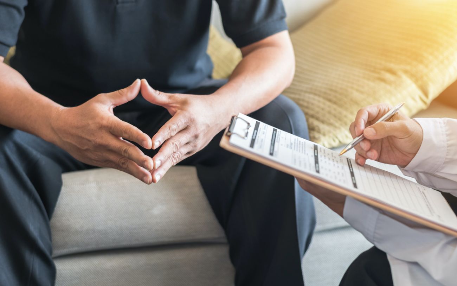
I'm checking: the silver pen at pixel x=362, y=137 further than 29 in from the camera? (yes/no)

Yes

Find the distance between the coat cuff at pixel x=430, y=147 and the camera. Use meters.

0.940 m

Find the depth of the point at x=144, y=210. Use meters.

1.160 m

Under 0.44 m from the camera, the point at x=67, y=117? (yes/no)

No

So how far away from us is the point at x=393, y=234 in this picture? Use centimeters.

94.5 cm

